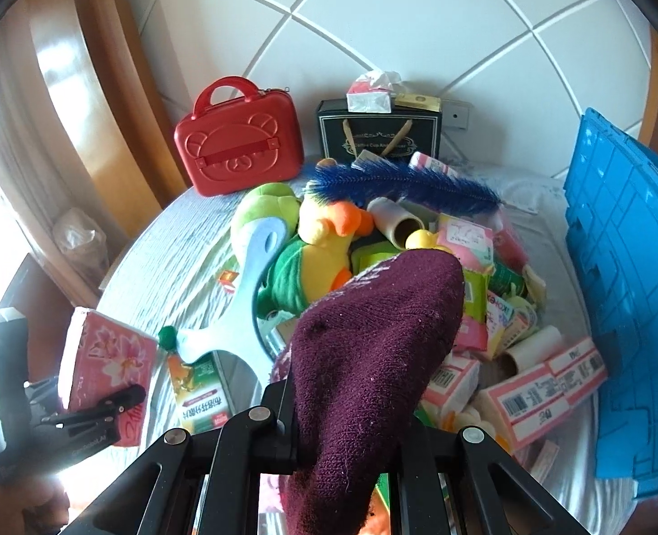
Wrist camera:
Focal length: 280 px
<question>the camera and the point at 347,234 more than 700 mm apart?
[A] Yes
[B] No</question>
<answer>B</answer>
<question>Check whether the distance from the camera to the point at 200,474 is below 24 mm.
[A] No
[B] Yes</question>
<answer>A</answer>
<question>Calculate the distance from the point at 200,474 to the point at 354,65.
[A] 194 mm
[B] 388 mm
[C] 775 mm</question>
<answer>C</answer>
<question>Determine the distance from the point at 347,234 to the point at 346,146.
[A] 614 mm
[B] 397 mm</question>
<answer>B</answer>
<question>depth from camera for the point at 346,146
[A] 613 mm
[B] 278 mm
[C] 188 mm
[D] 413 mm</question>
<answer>A</answer>
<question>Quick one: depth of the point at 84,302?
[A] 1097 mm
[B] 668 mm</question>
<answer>A</answer>
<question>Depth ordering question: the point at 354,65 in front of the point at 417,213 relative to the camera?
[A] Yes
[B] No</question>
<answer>B</answer>
